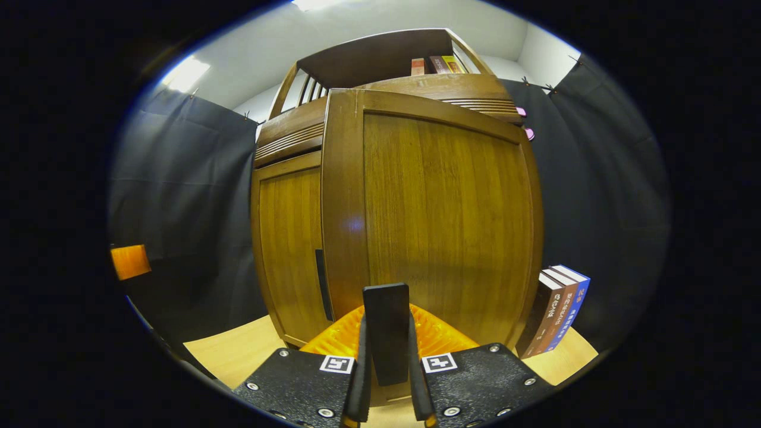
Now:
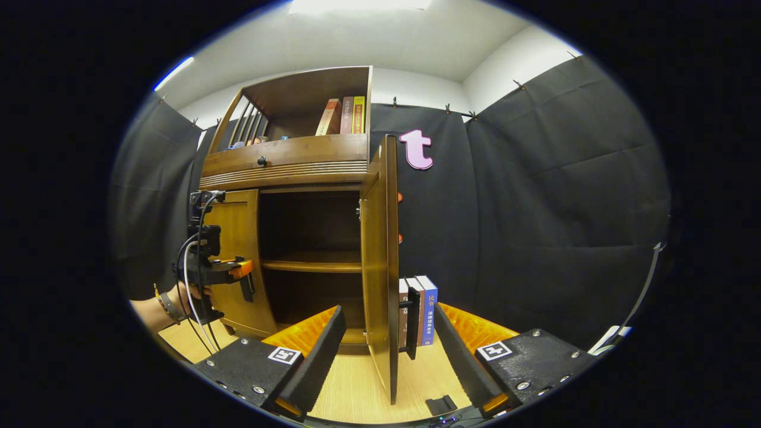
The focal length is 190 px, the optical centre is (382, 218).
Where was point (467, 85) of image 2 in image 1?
[525, 63]
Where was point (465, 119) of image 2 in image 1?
[545, 91]
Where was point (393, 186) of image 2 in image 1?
moved
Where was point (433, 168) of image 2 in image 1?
[536, 140]
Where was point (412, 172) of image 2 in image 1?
hidden
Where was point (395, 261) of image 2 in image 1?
moved
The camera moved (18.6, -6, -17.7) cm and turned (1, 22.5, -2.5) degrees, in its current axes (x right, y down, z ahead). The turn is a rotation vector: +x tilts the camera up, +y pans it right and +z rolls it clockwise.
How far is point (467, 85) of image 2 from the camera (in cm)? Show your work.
In image 1: (525, 63)
Lens distortion: too large to triangulate
Depth ≈ 162.1 cm
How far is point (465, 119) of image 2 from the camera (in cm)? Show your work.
In image 1: (545, 91)
Lens distortion: too large to triangulate
Depth ≈ 118.5 cm
